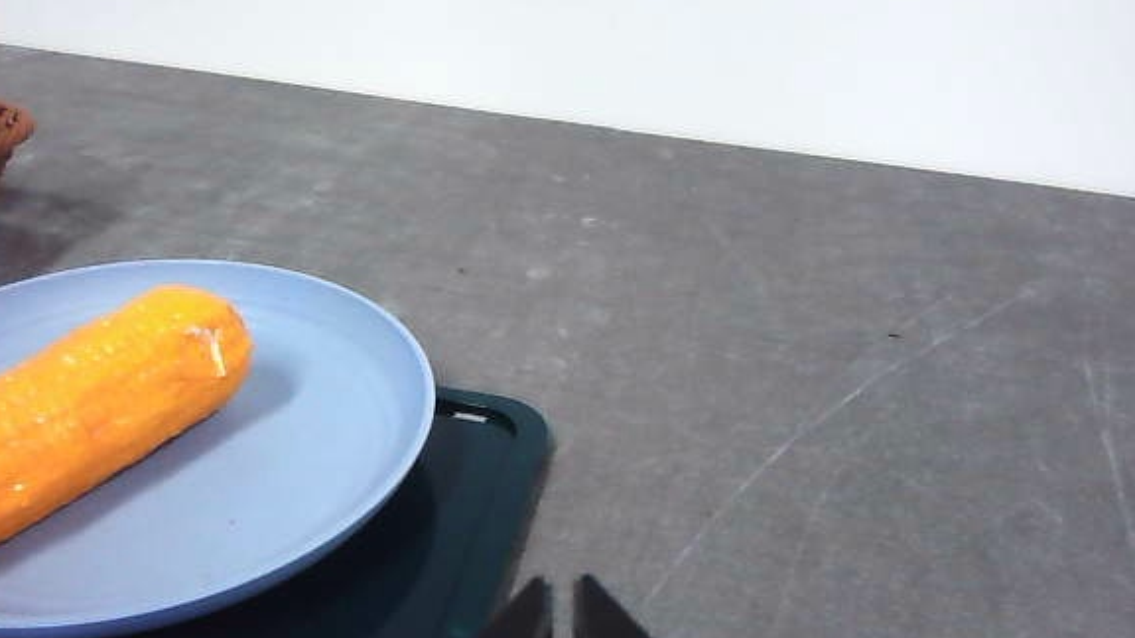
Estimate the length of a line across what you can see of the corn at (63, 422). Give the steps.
True size ≈ 4.4 cm
Edge pixels: (28, 360), (98, 483)
Apparent size = √((98 - 28)² + (483 - 360)²) = 142 px
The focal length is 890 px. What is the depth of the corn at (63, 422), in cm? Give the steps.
Distance from the camera = focal length · true size / apparent size = 890 · 4.4 / 142 = 27.6 cm
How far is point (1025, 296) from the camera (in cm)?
51.0
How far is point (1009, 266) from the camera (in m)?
0.545
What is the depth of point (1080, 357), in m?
0.452
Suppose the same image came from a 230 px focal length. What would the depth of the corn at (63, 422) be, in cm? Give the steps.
Distance from the camera = focal length · true size / apparent size = 230 · 4.4 / 142 = 7.1 cm
